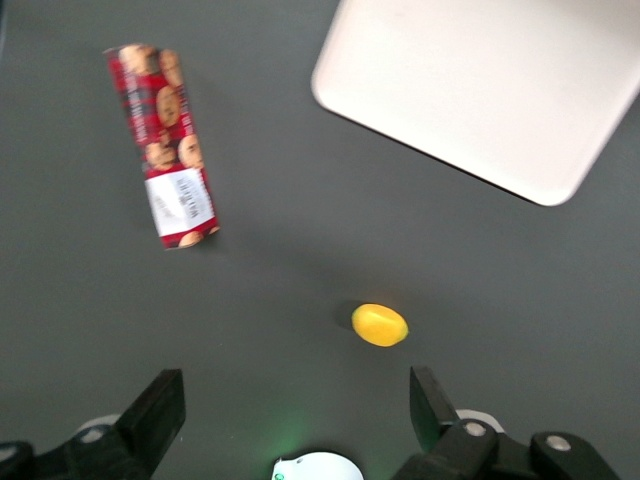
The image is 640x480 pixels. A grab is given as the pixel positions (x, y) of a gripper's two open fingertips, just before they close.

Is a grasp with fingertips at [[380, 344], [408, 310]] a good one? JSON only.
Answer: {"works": true}

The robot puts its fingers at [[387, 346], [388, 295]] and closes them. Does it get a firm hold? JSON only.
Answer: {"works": true}

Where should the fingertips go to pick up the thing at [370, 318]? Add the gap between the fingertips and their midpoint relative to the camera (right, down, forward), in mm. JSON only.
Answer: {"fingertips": [[369, 346], [411, 307]], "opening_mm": 90, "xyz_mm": [102, 125, 588]}

